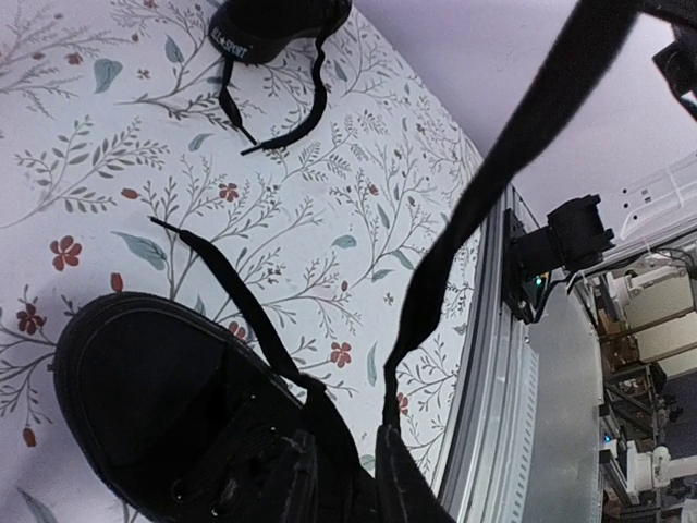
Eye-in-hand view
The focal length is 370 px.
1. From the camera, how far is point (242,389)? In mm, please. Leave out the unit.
138
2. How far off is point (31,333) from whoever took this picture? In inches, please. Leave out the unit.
4.6
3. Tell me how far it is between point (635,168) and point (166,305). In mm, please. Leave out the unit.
757
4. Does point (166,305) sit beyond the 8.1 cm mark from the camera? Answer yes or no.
Yes.
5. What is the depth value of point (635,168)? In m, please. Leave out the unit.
0.536
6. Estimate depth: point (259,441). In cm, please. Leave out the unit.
13.0
